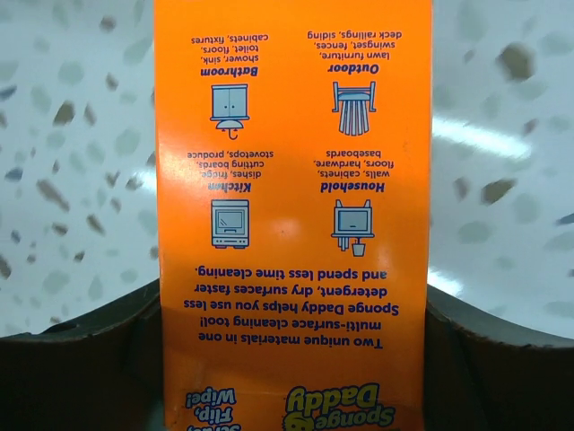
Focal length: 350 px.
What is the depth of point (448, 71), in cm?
19.6
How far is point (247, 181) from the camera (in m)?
0.088
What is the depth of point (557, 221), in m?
0.204
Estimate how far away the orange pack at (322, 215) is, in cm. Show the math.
Actual span ~ 6.9 cm
Opposite edges: (159, 215), (429, 215)
Apparent span = 429 - 159 = 270 px
Distance = focal length * actual span / apparent span = 350 * 6.9 / 270 = 8.9 cm
